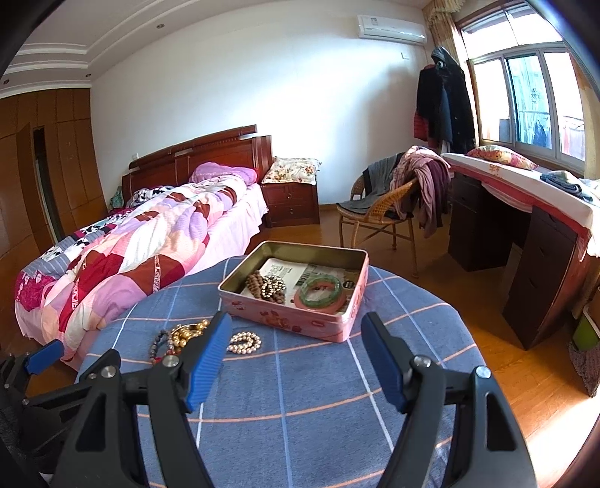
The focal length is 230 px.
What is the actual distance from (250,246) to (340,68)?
83.45 inches

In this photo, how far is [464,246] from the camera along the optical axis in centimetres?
124.4

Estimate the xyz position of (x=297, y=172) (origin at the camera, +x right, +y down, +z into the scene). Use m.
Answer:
(0.044, -0.792, 2.063)

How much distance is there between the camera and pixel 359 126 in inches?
82.98

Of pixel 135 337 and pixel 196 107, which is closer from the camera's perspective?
pixel 135 337

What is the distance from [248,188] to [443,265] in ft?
5.626

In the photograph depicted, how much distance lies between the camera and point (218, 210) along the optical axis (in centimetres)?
128.6

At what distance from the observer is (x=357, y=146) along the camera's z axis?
87.39 inches

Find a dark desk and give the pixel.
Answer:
(524, 240)

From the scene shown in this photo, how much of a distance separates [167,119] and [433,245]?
313.1 centimetres

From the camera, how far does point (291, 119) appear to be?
2128mm

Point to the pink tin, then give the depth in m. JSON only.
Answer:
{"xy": [296, 318], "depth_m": 0.282}

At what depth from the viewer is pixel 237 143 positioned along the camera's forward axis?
83.41 inches

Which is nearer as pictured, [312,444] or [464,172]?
[312,444]

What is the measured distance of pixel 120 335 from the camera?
29.3 cm

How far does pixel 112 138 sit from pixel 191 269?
308.8cm

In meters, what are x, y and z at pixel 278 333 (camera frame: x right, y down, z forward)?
(-0.020, 0.105, 0.301)

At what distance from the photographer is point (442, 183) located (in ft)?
3.114

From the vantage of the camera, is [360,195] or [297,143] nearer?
[360,195]
